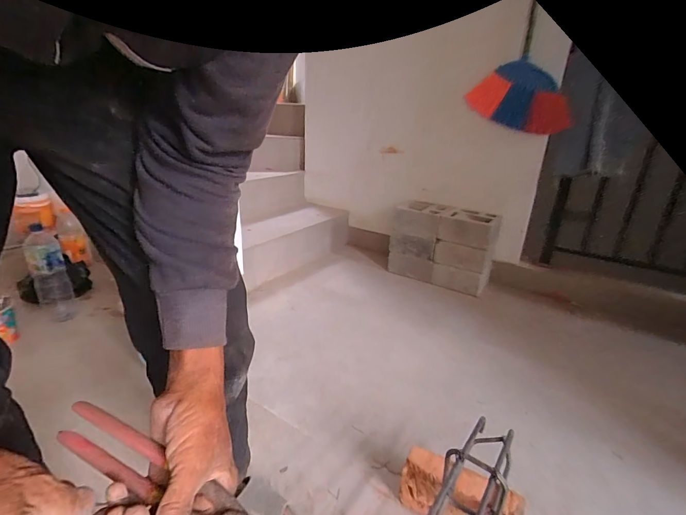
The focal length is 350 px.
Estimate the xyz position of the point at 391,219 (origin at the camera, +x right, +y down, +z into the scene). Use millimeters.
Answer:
(211, -164, 1529)

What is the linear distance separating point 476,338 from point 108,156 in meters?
1.147

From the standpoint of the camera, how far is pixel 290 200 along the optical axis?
1811 millimetres

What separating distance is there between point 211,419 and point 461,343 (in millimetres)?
1031

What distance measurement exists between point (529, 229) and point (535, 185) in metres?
0.225

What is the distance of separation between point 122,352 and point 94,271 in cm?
43.1

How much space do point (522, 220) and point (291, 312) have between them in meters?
0.961

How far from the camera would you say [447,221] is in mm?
1342

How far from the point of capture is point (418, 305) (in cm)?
136.1

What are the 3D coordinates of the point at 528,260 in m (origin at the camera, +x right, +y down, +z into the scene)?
(0.730, 0.013, 1.386)

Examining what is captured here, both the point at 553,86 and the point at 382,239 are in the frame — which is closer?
the point at 553,86

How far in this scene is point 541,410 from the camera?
933mm

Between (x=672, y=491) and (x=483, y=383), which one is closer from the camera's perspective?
(x=672, y=491)

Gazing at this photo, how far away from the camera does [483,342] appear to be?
1163 millimetres

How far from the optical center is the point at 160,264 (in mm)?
319

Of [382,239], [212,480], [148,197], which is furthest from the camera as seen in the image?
[382,239]

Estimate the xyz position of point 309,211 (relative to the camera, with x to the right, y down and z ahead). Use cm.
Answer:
(-16.6, -22.8, 176.8)

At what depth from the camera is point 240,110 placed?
11.19 inches

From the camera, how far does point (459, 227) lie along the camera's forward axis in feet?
4.283

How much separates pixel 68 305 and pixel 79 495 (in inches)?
42.07

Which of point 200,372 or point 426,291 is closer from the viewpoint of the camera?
point 200,372

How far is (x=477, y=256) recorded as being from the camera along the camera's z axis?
4.272 feet

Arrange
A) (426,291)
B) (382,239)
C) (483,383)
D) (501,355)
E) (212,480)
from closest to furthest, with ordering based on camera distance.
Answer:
(212,480) < (483,383) < (501,355) < (426,291) < (382,239)
